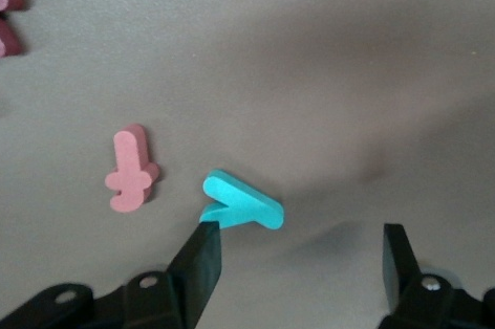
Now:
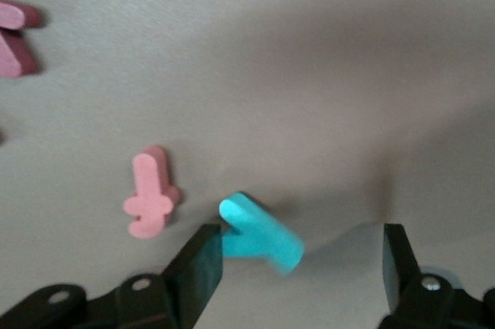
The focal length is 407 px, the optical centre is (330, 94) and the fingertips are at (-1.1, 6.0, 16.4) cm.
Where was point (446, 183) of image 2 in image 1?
[434, 175]
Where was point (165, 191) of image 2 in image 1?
[144, 167]
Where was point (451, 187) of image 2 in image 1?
[439, 178]
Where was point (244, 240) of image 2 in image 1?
[229, 213]
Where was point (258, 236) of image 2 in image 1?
[243, 209]
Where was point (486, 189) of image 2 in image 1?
[472, 180]
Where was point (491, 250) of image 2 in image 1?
[479, 240]
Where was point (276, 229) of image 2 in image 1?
[261, 203]
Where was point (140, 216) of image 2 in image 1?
[120, 191]
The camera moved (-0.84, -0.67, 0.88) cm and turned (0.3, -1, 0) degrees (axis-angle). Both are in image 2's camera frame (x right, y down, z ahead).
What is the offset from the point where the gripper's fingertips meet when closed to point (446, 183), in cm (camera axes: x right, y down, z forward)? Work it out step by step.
Same point in image 1: (434, 175)
Lens distortion: small
Without the rotation = (434, 175) rotated by (-0.3, 1, 0) degrees = (442, 178)
Disparity in y = 178 - 183 = -5 px, too small to triangulate
Depth by eye: about 15.8 cm
Right of the camera = (x - centre x) * depth / focal length = (446 - 330) * 15.8 / 407 = 4.5 cm
Down from the camera = (y - centre y) * depth / focal length = (183 - 94) * 15.8 / 407 = 3.5 cm
From the fingertips = (right, down, depth) - fingertips = (4.5, 3.5, 15.8) - (-1.1, 6.0, 16.4) = (5.6, -2.5, -0.6) cm
Between the fingers? no
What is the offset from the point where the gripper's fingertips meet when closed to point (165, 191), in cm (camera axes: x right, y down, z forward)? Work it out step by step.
Same point in image 1: (144, 167)
Lens distortion: small
Without the rotation = (144, 167) rotated by (-0.3, 1, 0) degrees = (152, 169)
Disparity in y = 169 - 191 = -22 px
Pixels from centre = 169 - 94 = 75 px
Depth = (focal length * move down - pixels from centre * move ahead) / disparity = (407 * (-0.67) - 75 * 0.88) / (-22) = (-272.69 - 66) / (-22) = -338.69 / (-22) = 15.4 cm
Right of the camera = (x - centre x) * depth / focal length = (165 - 330) * 15.4 / 407 = -6.2 cm
Down from the camera = (y - centre y) * depth / focal length = (191 - 94) * 15.4 / 407 = 3.7 cm
From the fingertips = (right, down, depth) - fingertips = (-6.2, 3.7, 15.4) - (-1.1, 6.0, 16.4) = (-5.1, -2.3, -1.0) cm
Between the fingers? no
